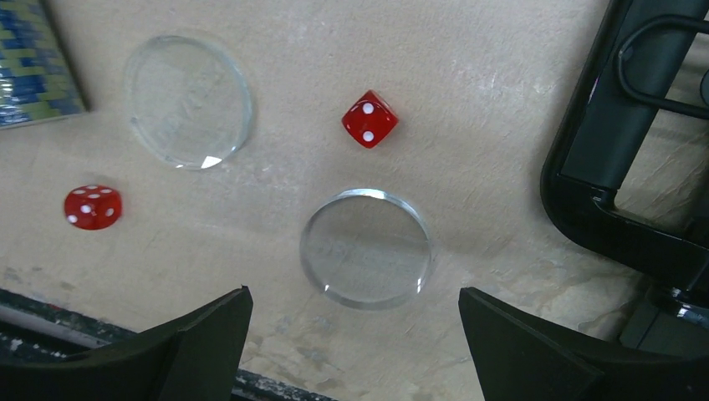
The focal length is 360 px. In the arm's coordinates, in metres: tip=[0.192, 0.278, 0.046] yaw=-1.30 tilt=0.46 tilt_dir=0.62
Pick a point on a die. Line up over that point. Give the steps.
Die: at (370, 120)
Going straight down, the gripper lands at: (367, 255)
Error right in the picture ≈ 0.004 m
Error up in the picture ≈ 0.067 m
Picture right, in the arm's axes = (cos(yaw), sin(yaw)) = (cos(-1.30), sin(-1.30)) = (0.267, -0.964)
Picture up, in the arm's axes = (-sin(yaw), cos(yaw)) = (0.964, 0.267)
Move = error right × picture right + error up × picture up = 0.004 × (0.267, -0.964) + 0.067 × (0.964, 0.267) = (0.066, 0.014) m
Target = tip + move = (0.192, 0.278) + (0.066, 0.014) = (0.258, 0.292) m
Distance to move = √(0.066² + 0.014²) = 0.067 m
Already lined up (within 0.02 m)? 0.067 ≥ 0.02, so no
